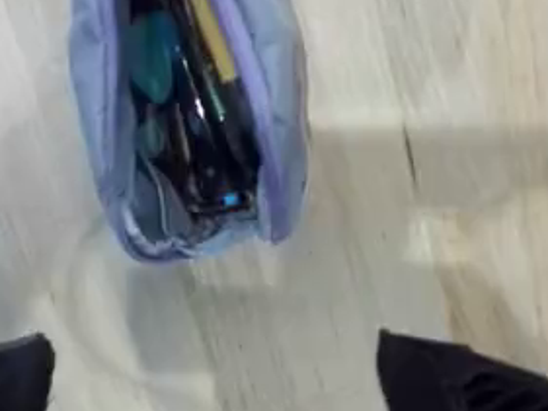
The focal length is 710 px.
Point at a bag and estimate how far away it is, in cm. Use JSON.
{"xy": [170, 226], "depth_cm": 34.2}
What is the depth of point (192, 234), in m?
0.349
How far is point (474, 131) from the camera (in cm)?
36.7
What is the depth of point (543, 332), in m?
0.390
